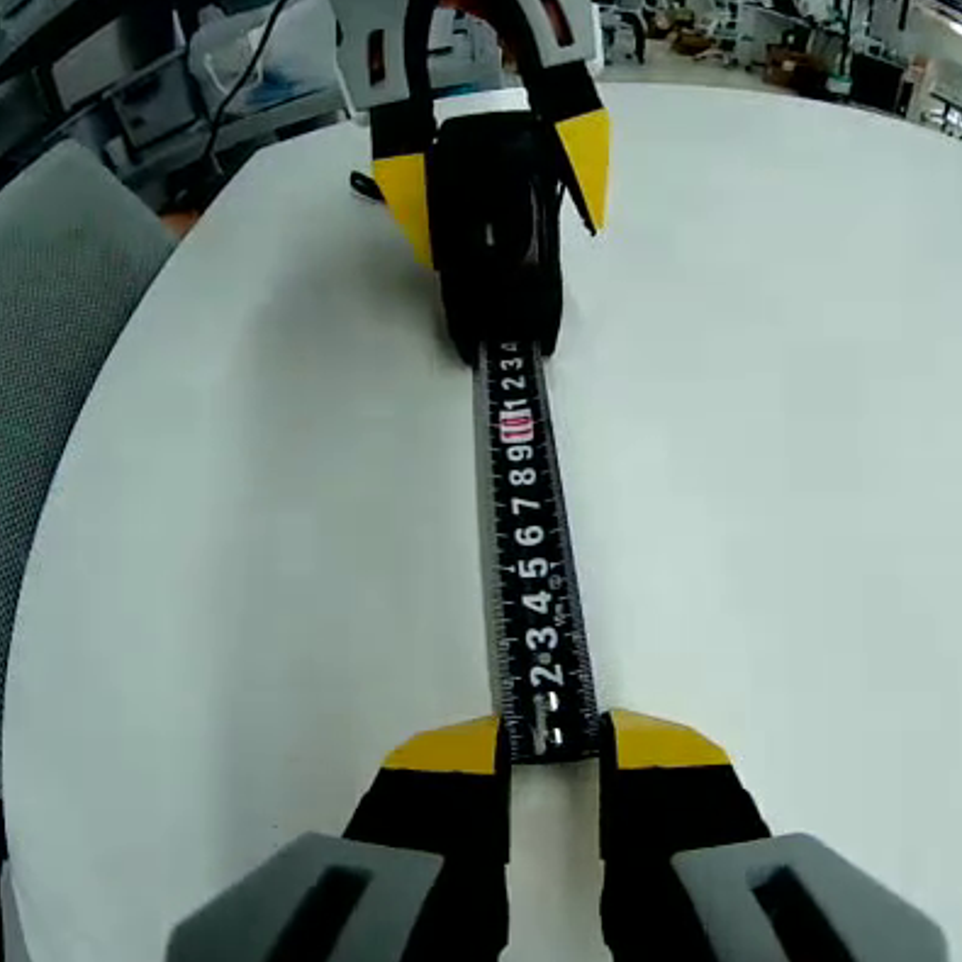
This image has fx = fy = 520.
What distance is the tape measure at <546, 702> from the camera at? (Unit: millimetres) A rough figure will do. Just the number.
115

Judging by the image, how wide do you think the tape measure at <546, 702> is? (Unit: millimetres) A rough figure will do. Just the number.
23

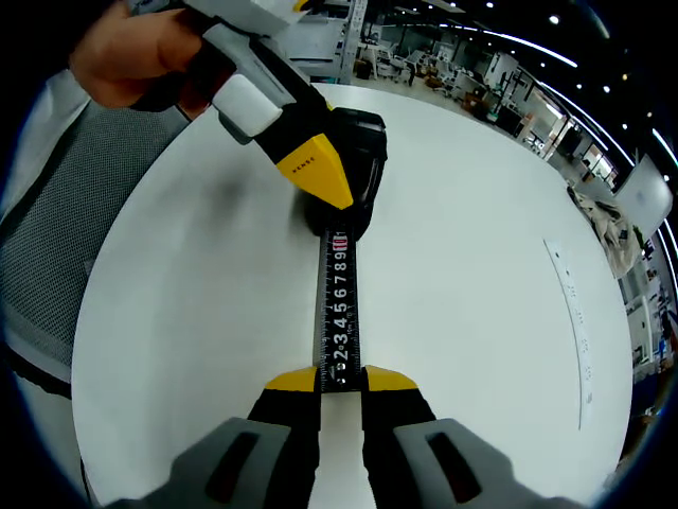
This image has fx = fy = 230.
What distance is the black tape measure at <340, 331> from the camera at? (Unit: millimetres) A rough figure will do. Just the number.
124

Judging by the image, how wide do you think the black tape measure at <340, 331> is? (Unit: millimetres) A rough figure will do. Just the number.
21

